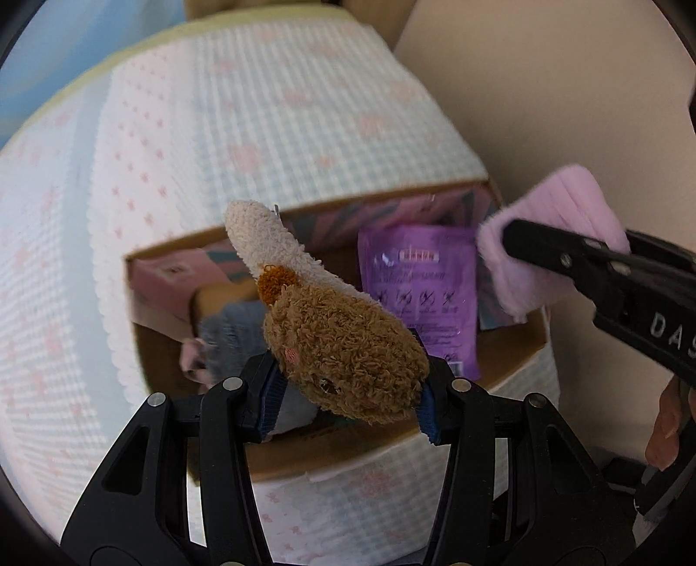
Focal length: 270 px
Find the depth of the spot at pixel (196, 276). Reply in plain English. The spot at pixel (196, 276) sits about 194 millimetres away.
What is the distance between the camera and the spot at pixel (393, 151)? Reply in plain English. Approximately 287 millimetres.
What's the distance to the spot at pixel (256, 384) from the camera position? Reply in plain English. 78 millimetres or so.
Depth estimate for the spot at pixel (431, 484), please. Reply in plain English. The spot at pixel (431, 484) sits about 230 millimetres away.
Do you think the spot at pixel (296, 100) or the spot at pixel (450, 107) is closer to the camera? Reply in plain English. The spot at pixel (296, 100) is nearer the lens.
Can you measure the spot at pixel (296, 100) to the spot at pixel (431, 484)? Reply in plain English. approx 525 millimetres
